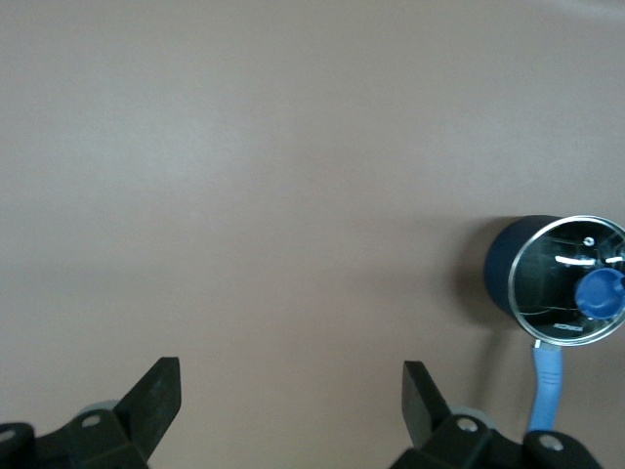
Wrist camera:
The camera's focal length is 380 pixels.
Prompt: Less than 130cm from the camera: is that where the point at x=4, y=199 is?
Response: Yes

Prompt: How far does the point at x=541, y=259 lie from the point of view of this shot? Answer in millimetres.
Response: Estimated at 537mm.

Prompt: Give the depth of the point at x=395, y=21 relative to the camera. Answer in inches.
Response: The depth is 20in.

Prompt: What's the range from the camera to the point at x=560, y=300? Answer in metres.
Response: Close to 0.54m.

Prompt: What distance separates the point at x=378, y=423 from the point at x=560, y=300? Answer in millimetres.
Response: Just about 331mm.

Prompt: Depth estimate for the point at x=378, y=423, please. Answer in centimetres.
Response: The depth is 60cm.

